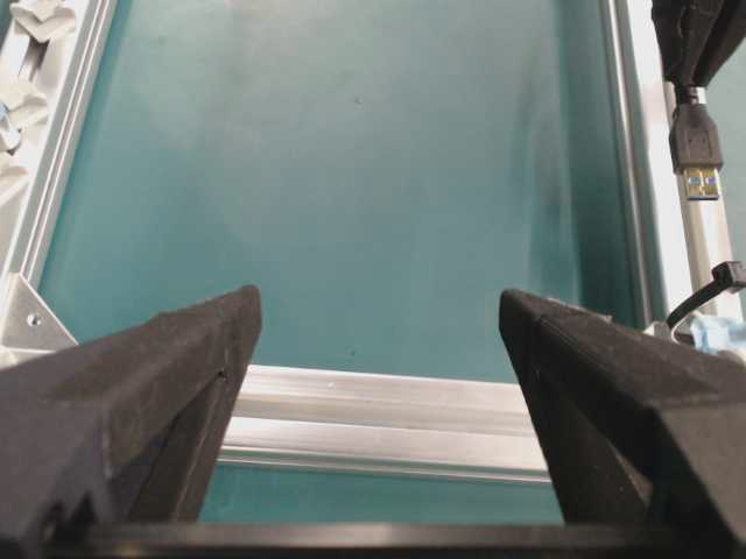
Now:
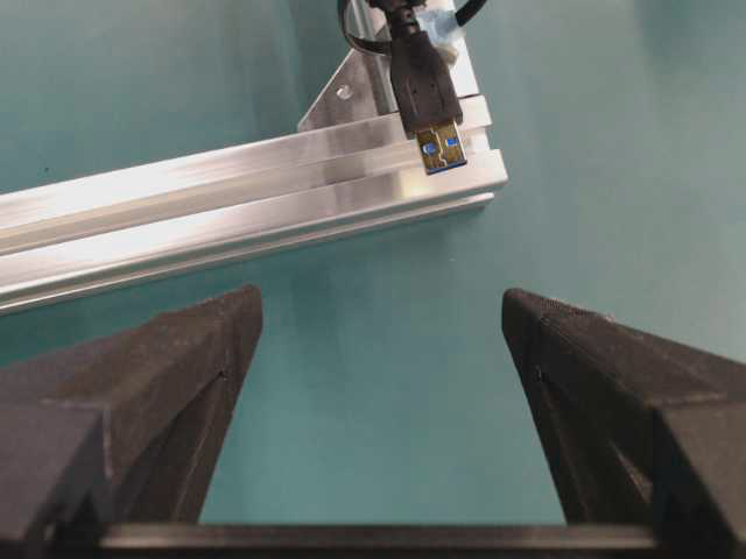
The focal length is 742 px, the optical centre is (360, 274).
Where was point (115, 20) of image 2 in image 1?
[430, 237]
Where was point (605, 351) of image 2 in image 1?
on the gripper
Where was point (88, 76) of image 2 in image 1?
[397, 276]
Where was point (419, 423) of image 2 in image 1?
out of view
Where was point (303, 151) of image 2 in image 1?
hidden
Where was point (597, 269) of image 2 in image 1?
out of view
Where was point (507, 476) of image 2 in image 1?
out of view
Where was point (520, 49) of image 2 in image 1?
out of view
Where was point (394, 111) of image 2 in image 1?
hidden
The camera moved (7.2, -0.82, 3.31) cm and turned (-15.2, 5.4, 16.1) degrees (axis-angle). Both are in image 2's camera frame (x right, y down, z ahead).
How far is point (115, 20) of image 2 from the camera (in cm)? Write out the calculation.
In image 1: (430, 237)
Lens distortion: small
With the camera's turn undone = (430, 237) rotated by (15.2, -5.4, -16.1) degrees = (320, 26)
Disparity in x = 320 - 115 = 205 px
Pixels from centre = 320 - 360 = -40 px
Depth = (focal length * move right - pixels from centre * move ahead) / disparity = (742 * 7.2 - (-40) * 3.31) / 205 = (5342.4 - (-132.4)) / 205 = 5474.8 / 205 = 26.7 cm
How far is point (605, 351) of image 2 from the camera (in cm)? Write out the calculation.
In image 1: it moves with the camera, so can't triangulate
Depth by eye ~ 11.3 cm
